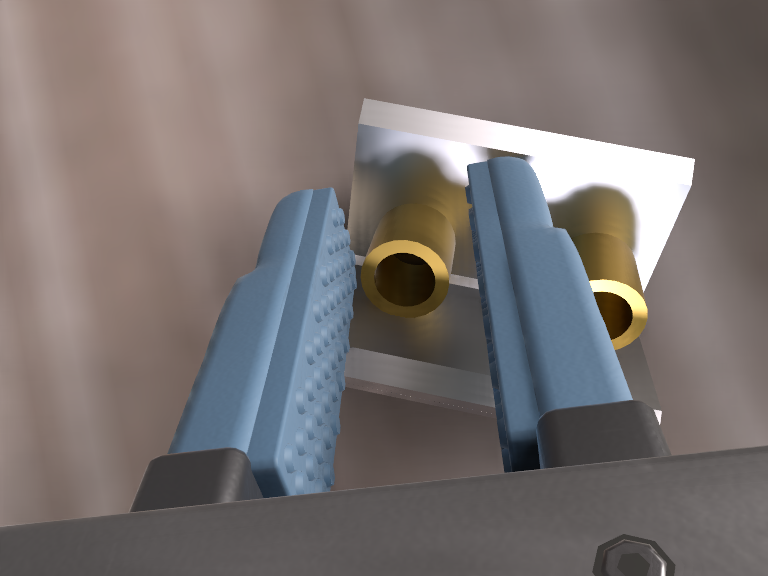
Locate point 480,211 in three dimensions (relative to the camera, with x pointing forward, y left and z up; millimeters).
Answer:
(100, -14, 11)

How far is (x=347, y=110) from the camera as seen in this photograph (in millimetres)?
173

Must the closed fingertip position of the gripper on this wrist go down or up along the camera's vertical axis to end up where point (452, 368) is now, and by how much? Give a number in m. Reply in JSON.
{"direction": "down", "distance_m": 0.025}

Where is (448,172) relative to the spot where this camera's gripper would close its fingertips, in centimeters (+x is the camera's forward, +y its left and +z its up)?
(0.9, -0.8, 1.0)

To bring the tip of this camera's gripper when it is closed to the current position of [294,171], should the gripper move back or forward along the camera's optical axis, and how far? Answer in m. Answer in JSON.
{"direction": "forward", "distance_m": 0.050}

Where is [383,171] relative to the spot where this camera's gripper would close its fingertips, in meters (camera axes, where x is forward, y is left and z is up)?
(0.012, 0.004, 0.010)

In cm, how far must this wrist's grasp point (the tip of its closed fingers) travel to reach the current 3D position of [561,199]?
3.0

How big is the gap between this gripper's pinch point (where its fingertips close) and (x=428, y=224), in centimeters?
0.9

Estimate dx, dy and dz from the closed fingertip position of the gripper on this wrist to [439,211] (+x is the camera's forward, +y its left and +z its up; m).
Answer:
(0.015, -0.007, 0.003)

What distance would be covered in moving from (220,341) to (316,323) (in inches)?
0.51

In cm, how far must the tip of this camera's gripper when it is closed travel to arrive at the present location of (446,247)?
1.1

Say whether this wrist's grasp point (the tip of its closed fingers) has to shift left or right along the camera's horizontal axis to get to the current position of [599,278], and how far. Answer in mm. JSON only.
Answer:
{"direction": "right", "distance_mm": 33}

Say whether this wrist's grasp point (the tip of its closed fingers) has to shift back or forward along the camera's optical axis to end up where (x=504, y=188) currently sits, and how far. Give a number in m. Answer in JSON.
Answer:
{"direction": "back", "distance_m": 0.018}

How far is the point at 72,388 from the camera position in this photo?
0.161 m

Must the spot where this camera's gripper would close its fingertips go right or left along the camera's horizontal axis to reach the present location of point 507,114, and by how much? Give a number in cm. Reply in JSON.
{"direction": "right", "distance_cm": 2.6}

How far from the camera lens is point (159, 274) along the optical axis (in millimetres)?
166

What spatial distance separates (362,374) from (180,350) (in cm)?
6.2

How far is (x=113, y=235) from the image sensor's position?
168 mm

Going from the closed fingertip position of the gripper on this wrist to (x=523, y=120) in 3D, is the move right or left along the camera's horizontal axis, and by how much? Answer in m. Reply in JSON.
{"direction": "right", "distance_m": 0.030}

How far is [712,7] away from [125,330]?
0.539 feet
